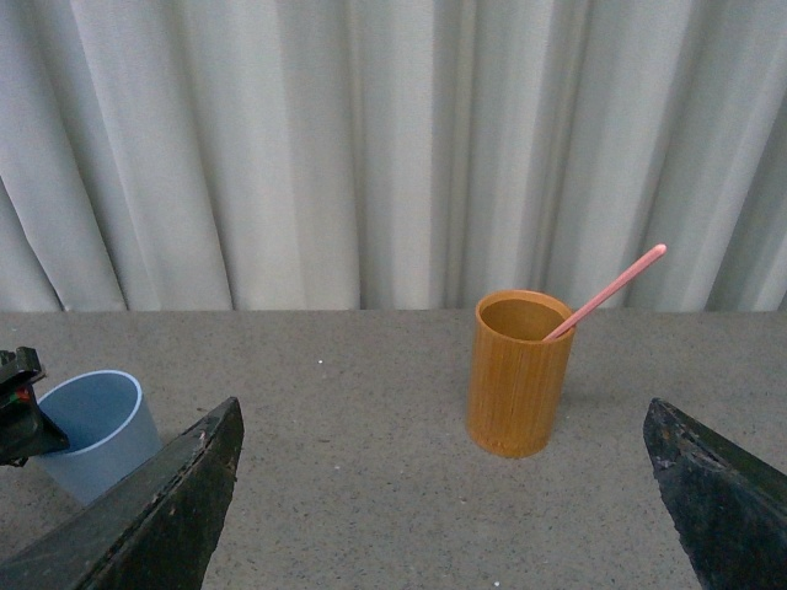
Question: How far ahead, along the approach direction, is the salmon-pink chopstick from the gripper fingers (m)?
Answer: 0.224 m.

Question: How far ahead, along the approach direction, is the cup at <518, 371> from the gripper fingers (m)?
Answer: 0.231 m.

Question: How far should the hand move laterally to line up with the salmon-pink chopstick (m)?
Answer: Right by 0.168 m.

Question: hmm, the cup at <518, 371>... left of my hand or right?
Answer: Right.

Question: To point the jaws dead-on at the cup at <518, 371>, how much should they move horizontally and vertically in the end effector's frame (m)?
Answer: Right by 0.089 m / down by 0.172 m.

